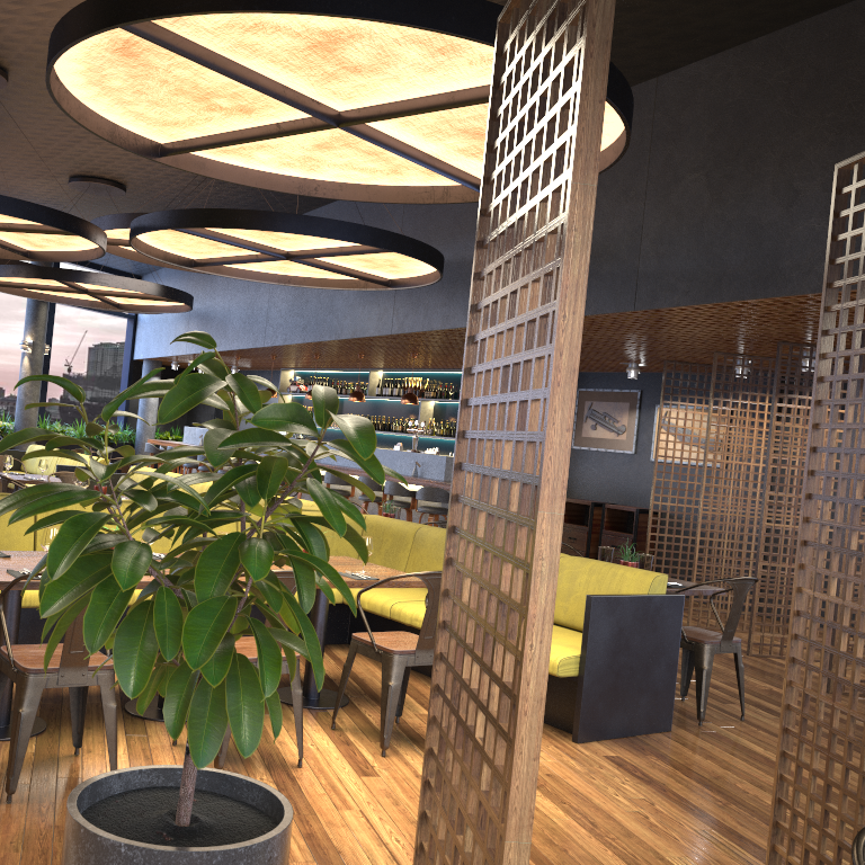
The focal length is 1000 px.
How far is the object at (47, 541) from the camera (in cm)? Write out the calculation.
Opposite edges: (60, 524), (45, 554)
Real span: about 15.7 cm
Span in pixels = sqrt((60 - 45)^2 + (554 - 524)^2) = 34 px
Depth = focal length * real span / span in pixels = 1000 * 15.7 / 34 = 461.8 cm
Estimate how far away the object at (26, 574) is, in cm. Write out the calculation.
Opposite edges: (7, 572), (45, 573)
Real span: about 17.2 cm
Span in pixels = sqrt((45 - 7)^2 + (573 - 572)^2) = 38 px
Depth = focal length * real span / span in pixels = 1000 * 17.2 / 38 = 452.6 cm
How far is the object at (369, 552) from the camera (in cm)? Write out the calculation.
Opposite edges: (367, 536), (367, 576)
Real span: about 22.9 cm
Span in pixels = 576 - 536 = 40 px
Depth = focal length * real span / span in pixels = 1000 * 22.9 / 40 = 572.5 cm
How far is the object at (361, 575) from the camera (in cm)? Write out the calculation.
Opposite edges: (341, 575), (378, 577)
Real span: about 20.5 cm
Span in pixels = sqrt((378 - 341)^2 + (577 - 575)^2) = 37 px
Depth = focal length * real span / span in pixels = 1000 * 20.5 / 37 = 554.1 cm
